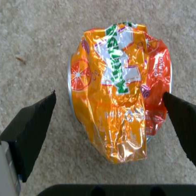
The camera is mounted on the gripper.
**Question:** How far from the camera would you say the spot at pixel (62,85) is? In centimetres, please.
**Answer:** 14.5 centimetres.

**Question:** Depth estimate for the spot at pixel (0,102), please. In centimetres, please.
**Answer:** It's about 14.4 centimetres away.

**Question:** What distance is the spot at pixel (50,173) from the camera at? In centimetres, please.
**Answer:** 13.6 centimetres.

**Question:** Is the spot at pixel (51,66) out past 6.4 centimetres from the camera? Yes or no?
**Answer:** yes

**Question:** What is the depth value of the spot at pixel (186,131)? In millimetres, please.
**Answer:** Somewhere near 93 millimetres.

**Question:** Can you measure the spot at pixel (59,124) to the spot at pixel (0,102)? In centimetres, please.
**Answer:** ~6.8 centimetres

